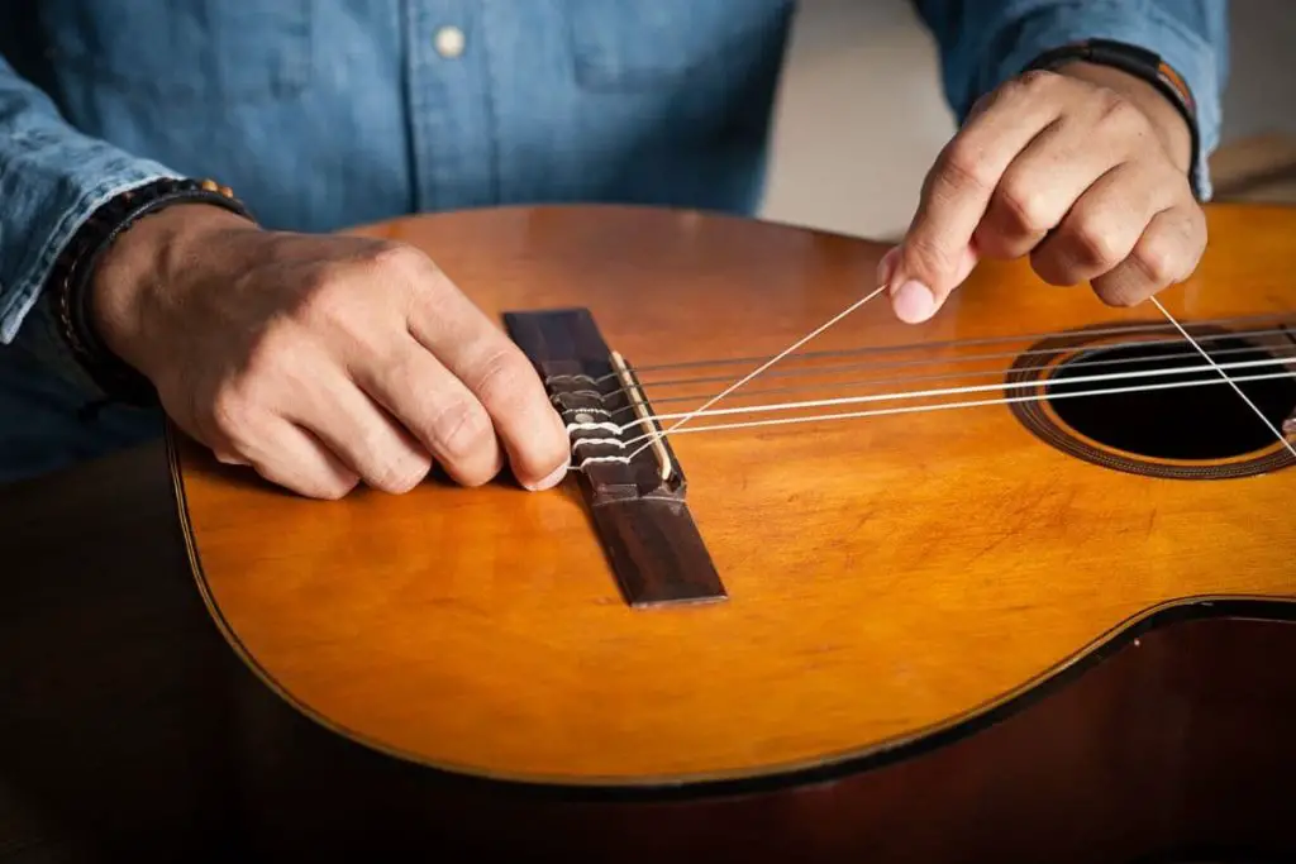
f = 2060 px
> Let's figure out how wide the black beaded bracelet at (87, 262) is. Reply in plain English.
The width across the black beaded bracelet at (87, 262) works out to 7.9 cm.
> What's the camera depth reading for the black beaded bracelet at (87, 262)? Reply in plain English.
From the viewpoint of this photo, the black beaded bracelet at (87, 262) is 82.8 cm away.
